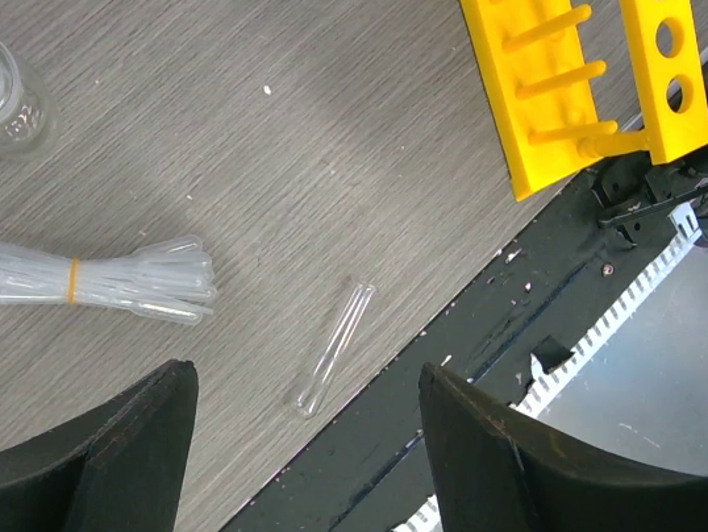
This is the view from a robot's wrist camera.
Operator: Is the yellow holed rack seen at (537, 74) at a distance of less than 0.2 m from the tips of the gripper fingers?
Robot: No.
